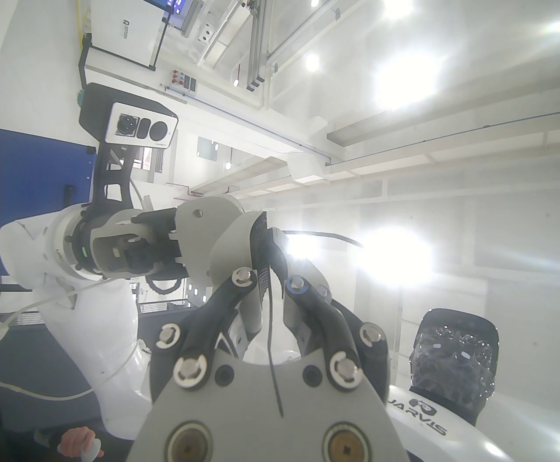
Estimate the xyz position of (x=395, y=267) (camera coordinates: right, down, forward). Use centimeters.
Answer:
(272.7, 81.8, 456.5)

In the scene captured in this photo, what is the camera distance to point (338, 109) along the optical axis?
442.2 cm

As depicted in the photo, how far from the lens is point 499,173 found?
2.807m

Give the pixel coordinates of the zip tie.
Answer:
(271, 332)

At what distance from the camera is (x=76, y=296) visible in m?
0.211

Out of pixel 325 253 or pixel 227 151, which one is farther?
pixel 227 151

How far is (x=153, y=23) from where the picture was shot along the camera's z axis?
2734mm

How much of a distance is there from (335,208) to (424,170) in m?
2.167

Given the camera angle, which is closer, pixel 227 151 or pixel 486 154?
pixel 486 154

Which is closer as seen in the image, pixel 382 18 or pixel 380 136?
pixel 382 18

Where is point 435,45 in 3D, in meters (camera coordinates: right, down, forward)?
(2.413, -2.729, 2.788)

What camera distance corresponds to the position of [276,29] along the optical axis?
166.21 inches

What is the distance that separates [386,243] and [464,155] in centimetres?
213.6

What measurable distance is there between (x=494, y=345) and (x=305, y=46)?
17.994 feet

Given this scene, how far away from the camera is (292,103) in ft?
16.892

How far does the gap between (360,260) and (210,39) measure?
5958 mm

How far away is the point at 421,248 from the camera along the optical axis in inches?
159.25

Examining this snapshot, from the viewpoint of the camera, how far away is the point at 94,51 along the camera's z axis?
3016mm
